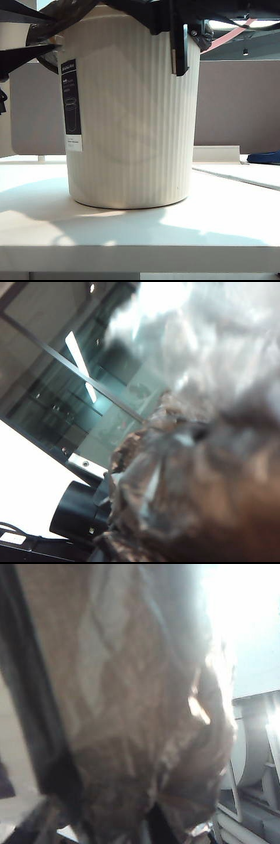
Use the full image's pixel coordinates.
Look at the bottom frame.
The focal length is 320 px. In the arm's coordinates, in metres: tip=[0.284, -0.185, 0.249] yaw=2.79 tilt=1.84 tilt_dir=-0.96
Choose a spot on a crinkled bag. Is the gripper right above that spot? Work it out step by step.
Crinkled bag: at (124, 681)
Where the gripper would land: (98, 803)
Error right in the image ≈ -0.024 m (as if seen from straight overhead; perspective puts the point's pixel right of the landing spot)
Error up in the image ≈ -0.024 m (as if seen from straight overhead; perspective puts the point's pixel above the landing spot)
Image right, in the arm's axes = (cos(yaw), sin(yaw)) = (cos(2.79), sin(2.79)) = (-0.939, 0.344)
Image up, in the arm's axes = (-sin(yaw), cos(yaw)) = (-0.344, -0.939)
Move = error right · image right + error up · image up = -0.024 · (-0.939, 0.344) + (-0.024) · (-0.344, -0.939) = (0.031, 0.014) m
Target = tip + move = (0.284, -0.185) + (0.031, 0.014) = (0.315, -0.171) m
Distance to move = √(0.031² + 0.014²) = 0.034 m
Lined up (within 0.02 m)? 0.034 ≥ 0.02, so no
